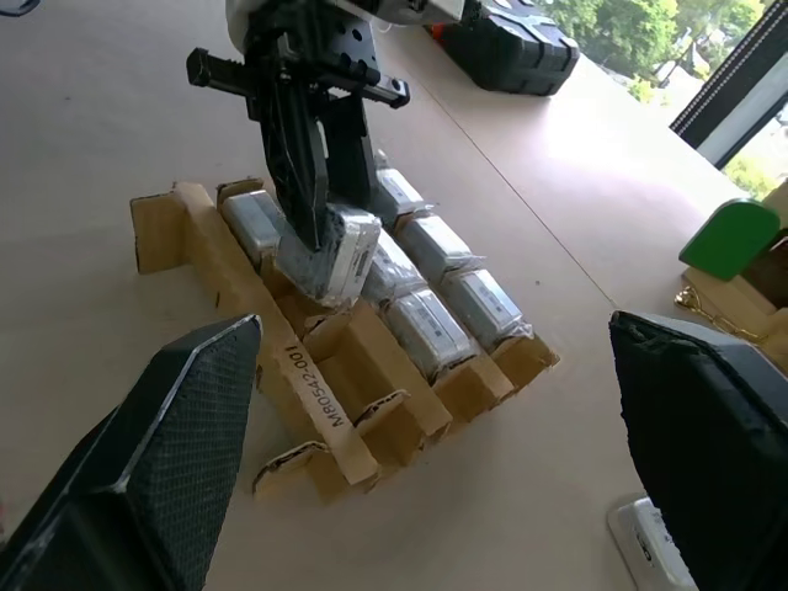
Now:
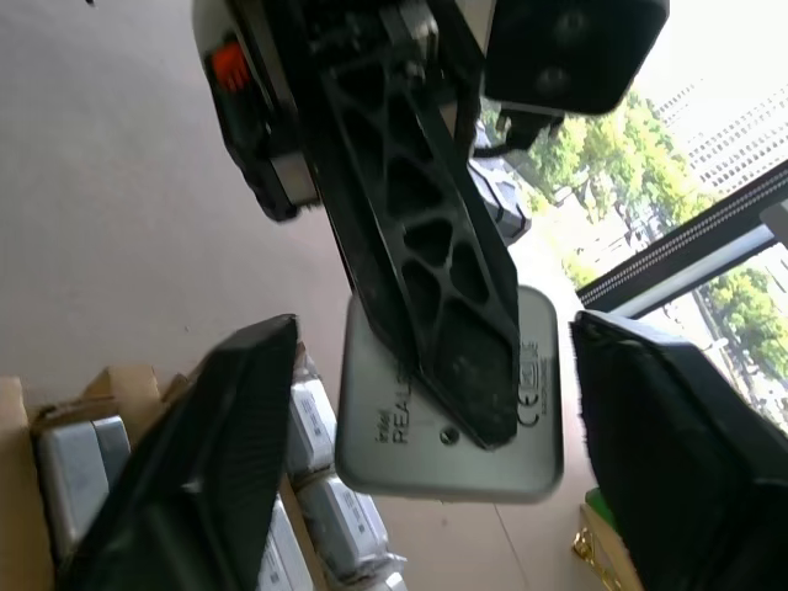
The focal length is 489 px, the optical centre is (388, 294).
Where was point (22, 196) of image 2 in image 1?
[166, 113]
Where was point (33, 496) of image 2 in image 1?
[229, 234]
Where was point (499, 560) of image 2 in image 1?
[597, 307]
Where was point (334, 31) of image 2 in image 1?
out of view
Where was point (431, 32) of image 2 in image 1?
out of view
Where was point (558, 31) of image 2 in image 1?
out of view
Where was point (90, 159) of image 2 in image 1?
[198, 85]
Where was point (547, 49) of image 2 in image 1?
out of view
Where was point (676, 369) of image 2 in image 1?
on the gripper
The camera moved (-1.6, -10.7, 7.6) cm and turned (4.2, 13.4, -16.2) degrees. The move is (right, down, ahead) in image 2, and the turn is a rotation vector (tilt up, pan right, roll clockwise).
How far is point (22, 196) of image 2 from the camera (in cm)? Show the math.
Match in image 1: (166, 113)
Lens distortion: small
With the camera's turn undone = (166, 113) rotated by (-4.2, -13.4, 16.2) degrees = (85, 55)
Parallax in y = 55 - 196 = -141 px
Pixels from centre = 55 - 294 = -239 px
Depth = (focal length × move down - pixels from centre × move ahead) / parallax = (489 × (-10.7) - (-239) × 7.6) / (-141) = (-5232.3 - (-1816.4)) / (-141) = -3415.9 / (-141) = 24.2 cm
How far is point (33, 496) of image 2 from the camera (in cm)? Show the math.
Match in image 1: (229, 234)
Lens distortion: small
With the camera's turn undone = (229, 234) rotated by (-4.2, -13.4, 16.2) degrees = (115, 202)
Parallax in y = 202 - 496 = -294 px
Pixels from centre = 202 - 294 = -92 px
Depth = (focal length × move down - pixels from centre × move ahead) / parallax = (489 × (-10.7) - (-92) × 7.6) / (-294) = (-5232.3 - (-699.2)) / (-294) = -4533.1 / (-294) = 15.4 cm
